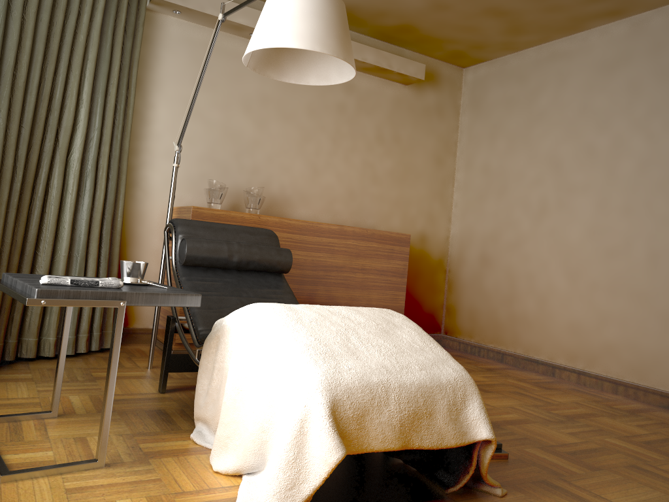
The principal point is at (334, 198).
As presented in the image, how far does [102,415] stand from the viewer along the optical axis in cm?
173

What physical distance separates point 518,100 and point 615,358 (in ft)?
6.78

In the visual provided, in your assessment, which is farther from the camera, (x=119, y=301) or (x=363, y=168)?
(x=363, y=168)

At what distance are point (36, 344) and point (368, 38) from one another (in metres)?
3.24

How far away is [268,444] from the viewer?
1697mm

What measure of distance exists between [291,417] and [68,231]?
81.2 inches

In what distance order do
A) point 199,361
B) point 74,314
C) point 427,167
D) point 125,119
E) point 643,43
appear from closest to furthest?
point 199,361 → point 74,314 → point 125,119 → point 643,43 → point 427,167

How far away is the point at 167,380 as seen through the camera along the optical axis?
2830mm

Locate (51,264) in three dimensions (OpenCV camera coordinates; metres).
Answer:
(-1.49, 0.34, 3.04)

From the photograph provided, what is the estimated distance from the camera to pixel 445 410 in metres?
1.68

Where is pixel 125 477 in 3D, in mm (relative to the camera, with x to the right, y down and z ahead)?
(-604, 803, 1665)

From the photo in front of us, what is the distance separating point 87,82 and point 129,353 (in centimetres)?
156

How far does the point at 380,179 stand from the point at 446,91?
1.08 m

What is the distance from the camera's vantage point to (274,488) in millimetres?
1443

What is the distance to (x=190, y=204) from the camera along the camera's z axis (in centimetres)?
391

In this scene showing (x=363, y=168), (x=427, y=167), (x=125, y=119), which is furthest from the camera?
(x=427, y=167)

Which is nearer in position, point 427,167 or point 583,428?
point 583,428

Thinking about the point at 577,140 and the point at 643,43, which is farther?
the point at 577,140

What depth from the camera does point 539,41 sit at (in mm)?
4446

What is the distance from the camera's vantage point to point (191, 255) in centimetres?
268

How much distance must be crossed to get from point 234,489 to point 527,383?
8.39 feet

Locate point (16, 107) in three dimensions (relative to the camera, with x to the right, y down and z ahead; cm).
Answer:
(-146, -42, 265)

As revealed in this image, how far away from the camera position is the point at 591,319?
3.83 m
